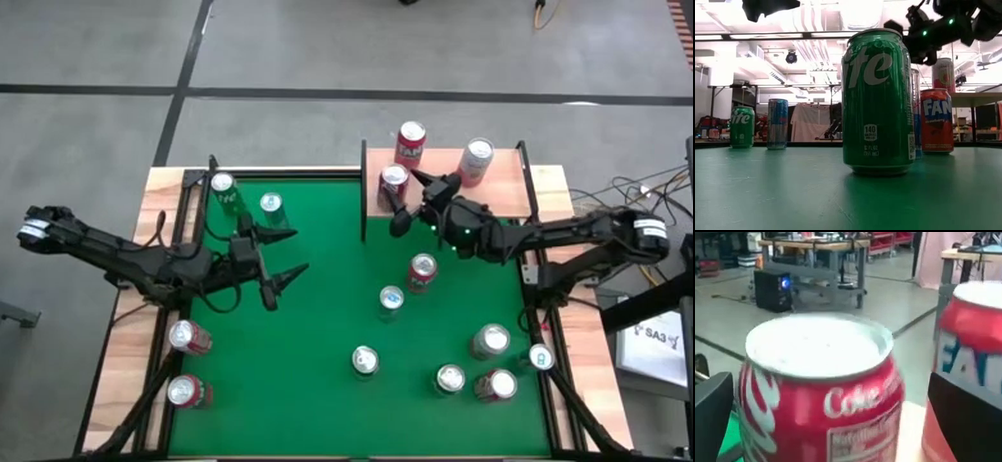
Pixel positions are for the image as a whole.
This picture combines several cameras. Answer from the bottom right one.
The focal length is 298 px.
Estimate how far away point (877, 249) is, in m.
5.674
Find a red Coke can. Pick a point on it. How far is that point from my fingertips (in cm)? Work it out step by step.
Where the fingertips would meet: at (838, 387), depth ≈ 10.9 cm
Red Coke can: at (821, 413), depth ≈ 8.8 cm
Forward = object depth − fingertip depth = 8.8 − 10.9 = -2.1 cm
Right of the fingertips ≈ -0.7 cm
Down from the fingertips ≈ 0.4 cm
Straight-line distance = √(forward² + right² + down²) = √((-2.1)² + (-0.7)² + 0.4²) = 2.2 cm
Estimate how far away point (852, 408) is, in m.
0.089
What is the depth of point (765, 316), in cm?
341.0
